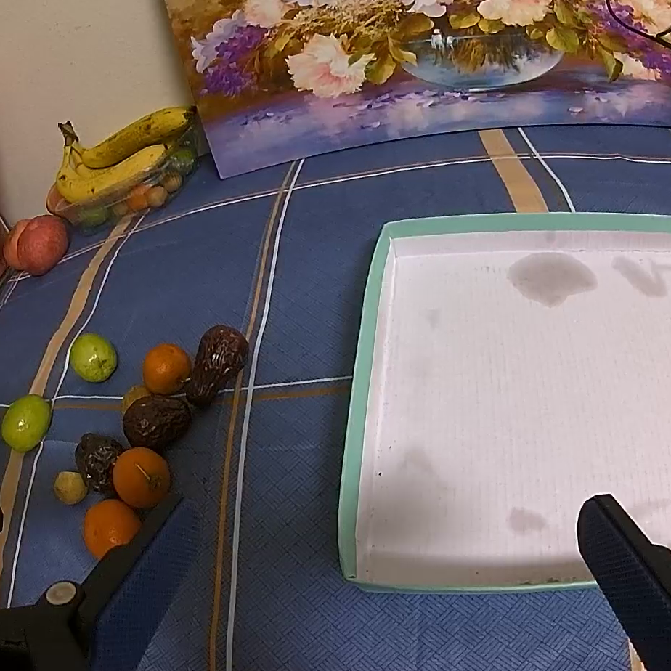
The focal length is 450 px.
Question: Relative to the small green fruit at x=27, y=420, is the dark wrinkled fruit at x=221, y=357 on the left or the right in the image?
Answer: Right.

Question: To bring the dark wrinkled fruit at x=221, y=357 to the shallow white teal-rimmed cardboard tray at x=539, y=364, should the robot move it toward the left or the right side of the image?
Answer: Right.

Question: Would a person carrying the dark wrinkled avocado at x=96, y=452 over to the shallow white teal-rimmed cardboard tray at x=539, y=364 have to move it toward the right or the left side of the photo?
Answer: Right.

